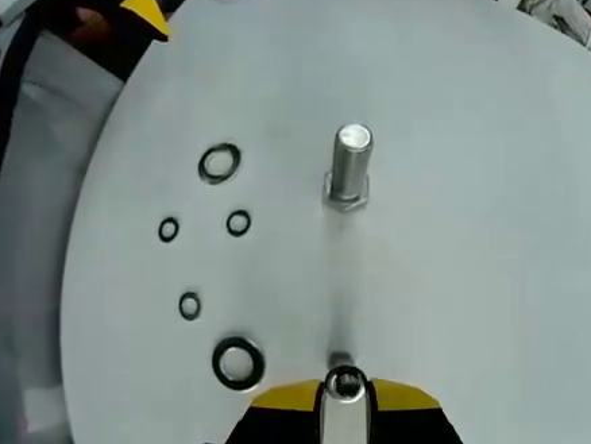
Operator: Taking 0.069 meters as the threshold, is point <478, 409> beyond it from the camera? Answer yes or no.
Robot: yes
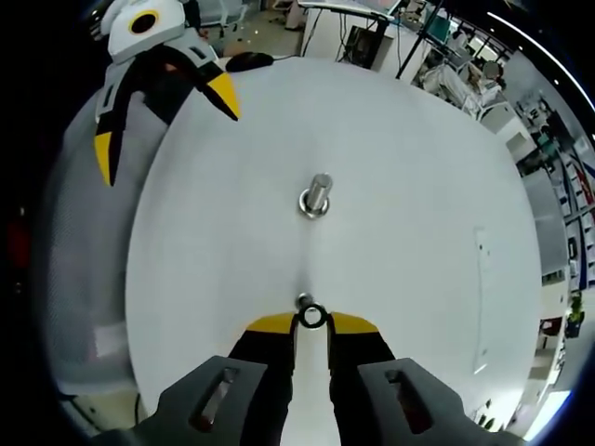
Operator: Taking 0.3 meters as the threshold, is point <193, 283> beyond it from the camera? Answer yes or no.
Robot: no
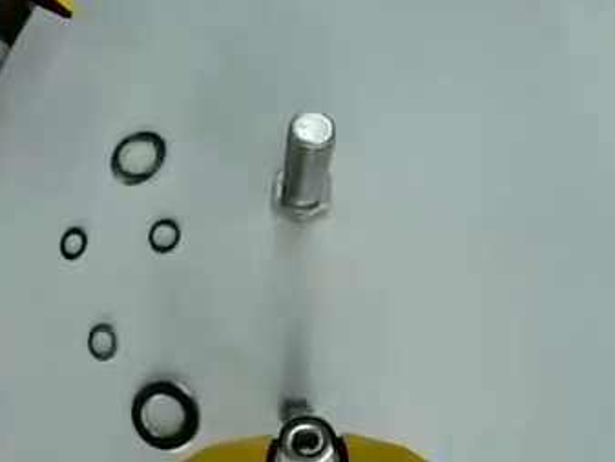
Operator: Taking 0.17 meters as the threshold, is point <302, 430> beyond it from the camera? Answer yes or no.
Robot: no
